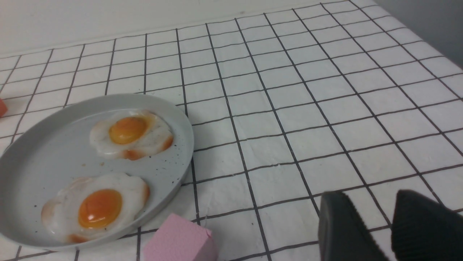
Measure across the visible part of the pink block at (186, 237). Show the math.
True size ≈ 4.1 cm
Edge pixels: (152, 237), (213, 237)
Size in the image = 213 − 152 = 61 px
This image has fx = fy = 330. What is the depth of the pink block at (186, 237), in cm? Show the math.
Depth = focal length × true size ÷ size in the image = 330 × 4.1 ÷ 61 = 22.2 cm
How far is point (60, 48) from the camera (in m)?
0.516
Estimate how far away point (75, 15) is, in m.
0.500
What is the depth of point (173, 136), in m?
0.340
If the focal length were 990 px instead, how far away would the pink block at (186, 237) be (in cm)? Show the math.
Depth = focal length × true size ÷ size in the image = 990 × 4.1 ÷ 61 = 66.5 cm
